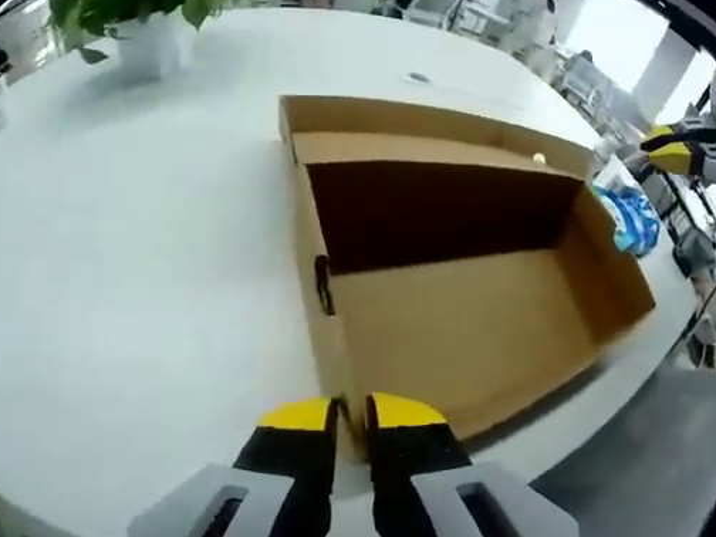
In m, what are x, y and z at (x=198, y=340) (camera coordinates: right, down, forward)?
(-0.111, 0.050, 0.183)

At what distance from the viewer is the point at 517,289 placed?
24.3 cm

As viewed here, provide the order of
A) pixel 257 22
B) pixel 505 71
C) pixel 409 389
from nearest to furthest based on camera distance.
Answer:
pixel 409 389 < pixel 257 22 < pixel 505 71

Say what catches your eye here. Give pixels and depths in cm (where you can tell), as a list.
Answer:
- grey chair (641, 451)
- round white table (101, 280): 18.2 cm
- brown cardboard shoe box (470, 323): 21.6 cm
- blue-and-white soft pack (630, 219)

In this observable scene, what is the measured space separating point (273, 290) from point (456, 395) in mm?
150

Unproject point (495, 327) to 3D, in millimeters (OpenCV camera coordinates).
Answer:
(109, 47, 218)

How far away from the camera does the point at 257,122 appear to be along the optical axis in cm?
31.2

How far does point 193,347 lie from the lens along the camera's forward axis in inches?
7.07

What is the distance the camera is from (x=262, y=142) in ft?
0.964

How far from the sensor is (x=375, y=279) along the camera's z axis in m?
0.221

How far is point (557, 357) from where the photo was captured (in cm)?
21.3

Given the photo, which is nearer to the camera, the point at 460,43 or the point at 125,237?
the point at 125,237

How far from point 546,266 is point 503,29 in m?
3.928

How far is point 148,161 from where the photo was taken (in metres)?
0.254

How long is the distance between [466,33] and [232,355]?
14.410 feet

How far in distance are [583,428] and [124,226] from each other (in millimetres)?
472

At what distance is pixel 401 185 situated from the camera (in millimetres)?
187

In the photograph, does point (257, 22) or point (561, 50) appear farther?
point (561, 50)
